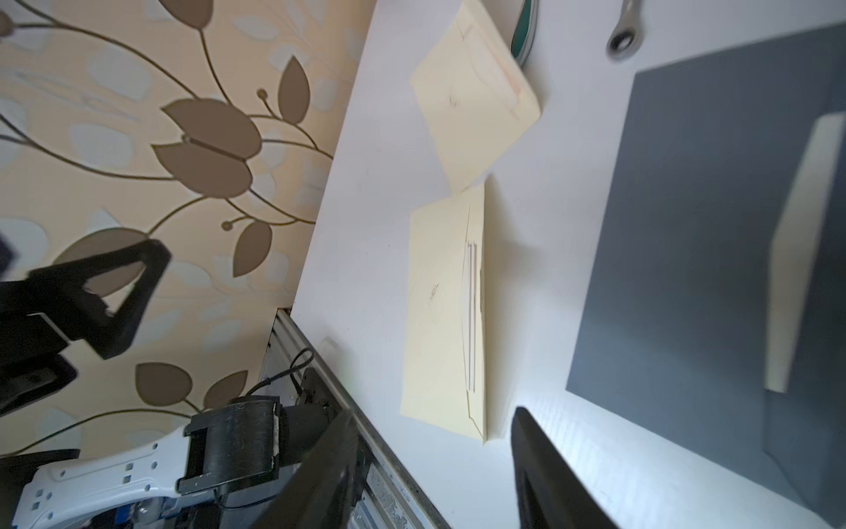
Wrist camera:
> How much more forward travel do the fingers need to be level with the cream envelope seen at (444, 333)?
6.8 inches
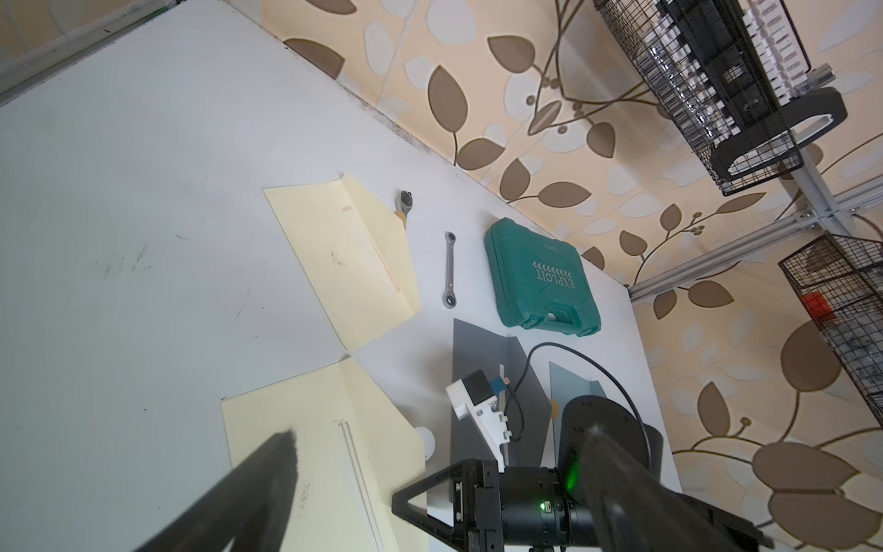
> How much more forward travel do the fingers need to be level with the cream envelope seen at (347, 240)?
13.3 inches
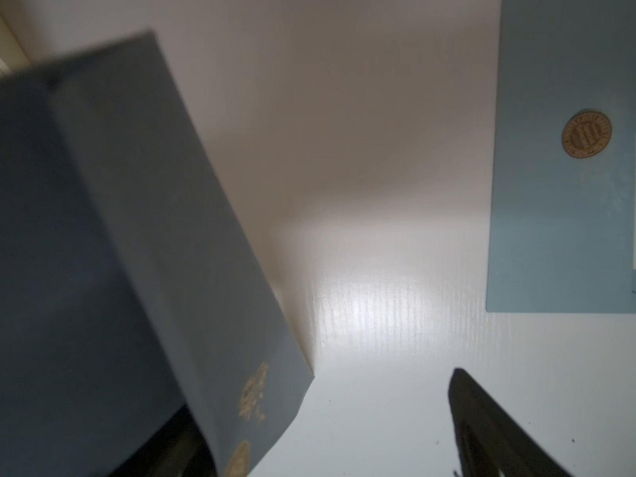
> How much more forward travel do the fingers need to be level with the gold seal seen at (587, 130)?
4.8 inches
